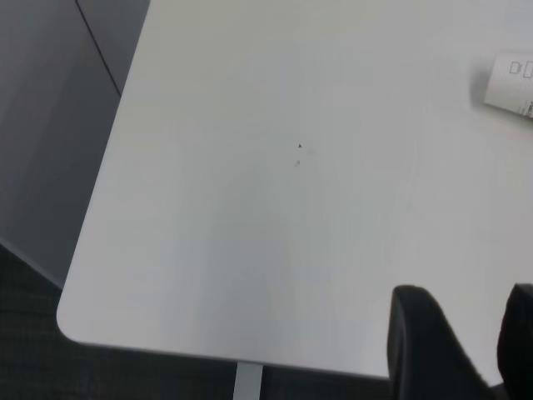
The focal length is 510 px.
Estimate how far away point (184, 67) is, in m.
0.618
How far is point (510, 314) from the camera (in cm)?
12.5
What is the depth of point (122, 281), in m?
0.493
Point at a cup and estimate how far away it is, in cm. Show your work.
Position in the image: (512, 82)
Edge pixels: (508, 53), (508, 110)
Apparent size = 110 - 53 = 57 px
Physical size: about 6.1 cm
Depth = focal length * physical size / apparent size = 510 * 6.1 / 57 = 54.6 cm
